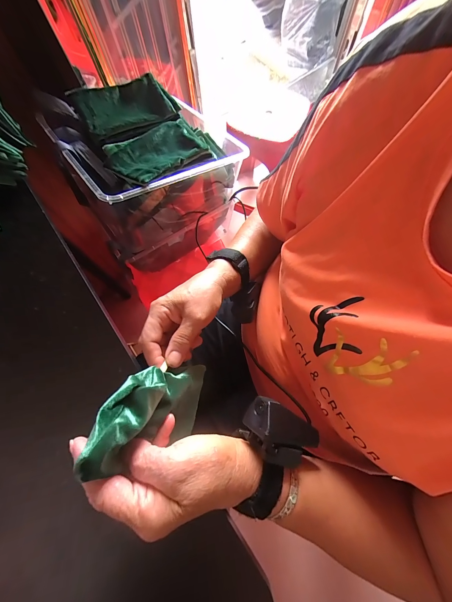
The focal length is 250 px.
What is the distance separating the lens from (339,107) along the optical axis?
0.605 feet

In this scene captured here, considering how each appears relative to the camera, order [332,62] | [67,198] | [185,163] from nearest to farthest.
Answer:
[185,163], [67,198], [332,62]

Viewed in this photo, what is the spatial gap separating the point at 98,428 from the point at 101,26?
0.892 metres

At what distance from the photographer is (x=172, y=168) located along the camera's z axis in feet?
1.353

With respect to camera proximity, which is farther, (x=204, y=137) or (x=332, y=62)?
(x=332, y=62)

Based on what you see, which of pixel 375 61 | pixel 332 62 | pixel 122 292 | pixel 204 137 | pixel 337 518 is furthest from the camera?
pixel 332 62

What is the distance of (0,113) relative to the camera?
357 mm

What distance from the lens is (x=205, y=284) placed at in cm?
29.3

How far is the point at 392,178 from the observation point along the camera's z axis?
0.168 m

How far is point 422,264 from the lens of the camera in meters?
0.169

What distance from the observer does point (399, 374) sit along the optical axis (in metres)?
0.177

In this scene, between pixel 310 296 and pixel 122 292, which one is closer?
pixel 310 296

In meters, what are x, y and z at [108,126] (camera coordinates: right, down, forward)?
(-0.210, -0.310, 0.440)

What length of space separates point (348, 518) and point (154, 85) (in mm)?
689

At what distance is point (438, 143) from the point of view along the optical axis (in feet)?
0.480

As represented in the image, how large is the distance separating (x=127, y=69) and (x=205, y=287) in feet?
3.235

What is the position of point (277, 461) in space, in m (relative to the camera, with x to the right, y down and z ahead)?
(0.041, 0.128, 0.197)

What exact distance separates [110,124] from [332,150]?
42.6cm

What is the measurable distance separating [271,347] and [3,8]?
0.683 meters

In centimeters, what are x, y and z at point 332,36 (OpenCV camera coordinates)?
(63.1, -157.4, 147.3)

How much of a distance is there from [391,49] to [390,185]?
0.264 feet

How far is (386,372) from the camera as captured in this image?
18.3cm

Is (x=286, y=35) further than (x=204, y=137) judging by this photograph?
Yes
